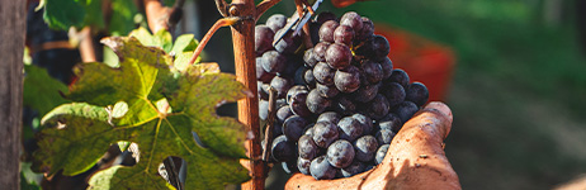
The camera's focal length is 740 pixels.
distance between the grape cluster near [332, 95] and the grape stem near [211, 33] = 78 mm
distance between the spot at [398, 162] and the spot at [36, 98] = 359 mm
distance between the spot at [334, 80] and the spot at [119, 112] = 117 mm
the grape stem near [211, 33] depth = 387 mm
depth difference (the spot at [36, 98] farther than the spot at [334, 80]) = 208 mm
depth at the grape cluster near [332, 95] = 415 mm
